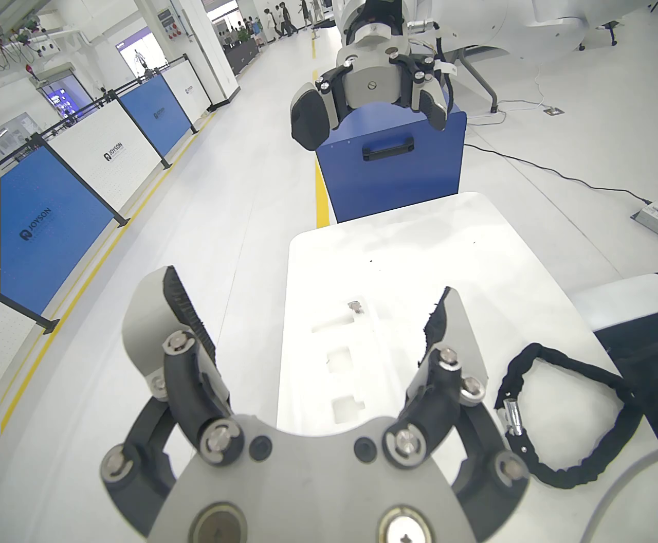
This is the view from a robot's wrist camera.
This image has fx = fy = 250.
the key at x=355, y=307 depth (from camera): 54.6 centimeters
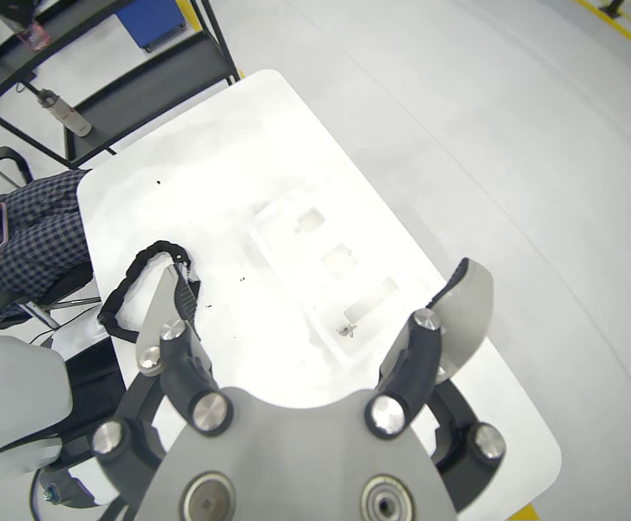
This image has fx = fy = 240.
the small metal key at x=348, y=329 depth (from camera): 36.9 centimeters
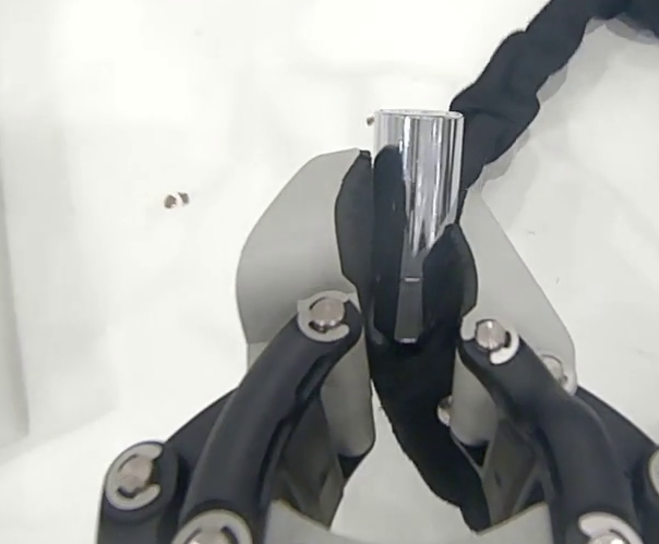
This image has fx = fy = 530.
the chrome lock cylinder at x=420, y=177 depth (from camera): 11.3 centimeters
